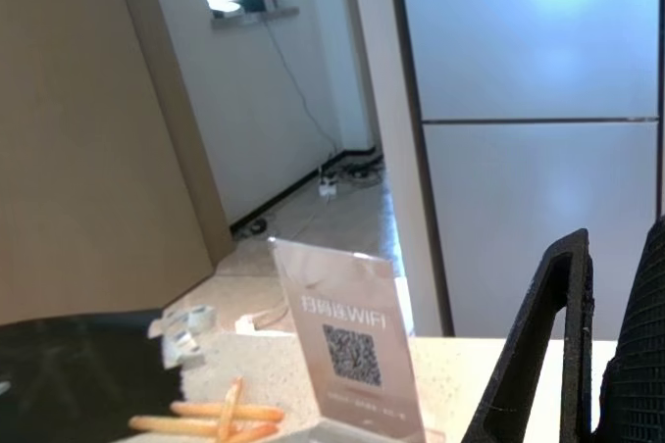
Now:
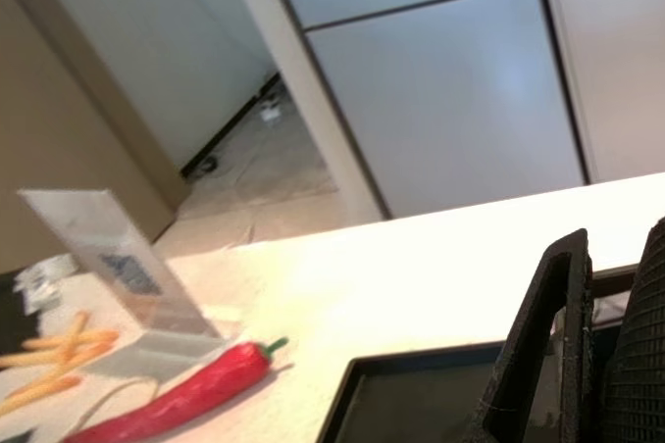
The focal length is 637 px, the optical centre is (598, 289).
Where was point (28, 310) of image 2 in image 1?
[167, 363]
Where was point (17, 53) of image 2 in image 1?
[122, 91]
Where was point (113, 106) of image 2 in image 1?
[190, 155]
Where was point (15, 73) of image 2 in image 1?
[114, 108]
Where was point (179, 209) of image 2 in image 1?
[219, 264]
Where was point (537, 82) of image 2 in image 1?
[631, 214]
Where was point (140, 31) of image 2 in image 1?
[233, 93]
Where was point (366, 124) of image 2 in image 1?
[452, 222]
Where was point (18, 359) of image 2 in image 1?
[161, 423]
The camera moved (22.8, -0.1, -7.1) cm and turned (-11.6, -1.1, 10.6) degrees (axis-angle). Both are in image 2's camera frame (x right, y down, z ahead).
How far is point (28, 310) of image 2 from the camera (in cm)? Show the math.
Match in image 1: (167, 363)
Lens distortion: too large to triangulate
Depth ≈ 66.6 cm
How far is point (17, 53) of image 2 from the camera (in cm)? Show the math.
Match in image 1: (122, 91)
Lens distortion: too large to triangulate
Depth ≈ 221.8 cm
